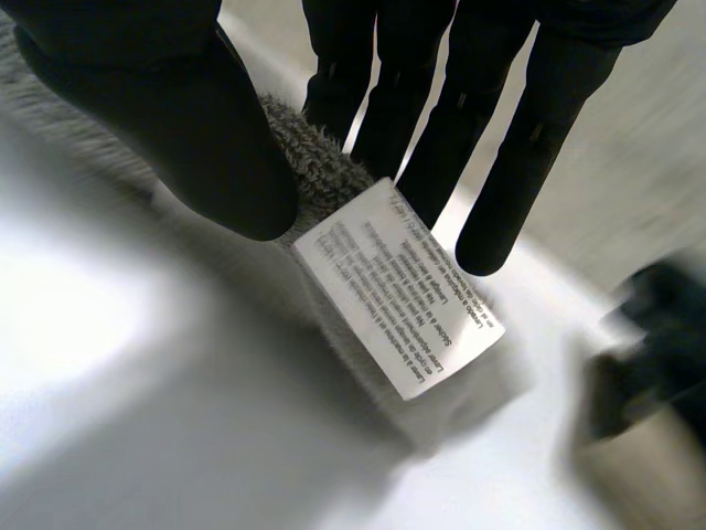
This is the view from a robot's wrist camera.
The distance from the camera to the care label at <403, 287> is 10.8 centimeters.
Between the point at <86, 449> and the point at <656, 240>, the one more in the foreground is the point at <86, 449>.
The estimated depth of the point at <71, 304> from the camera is 16.0 centimeters.
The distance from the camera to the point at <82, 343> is 15.0 centimeters.
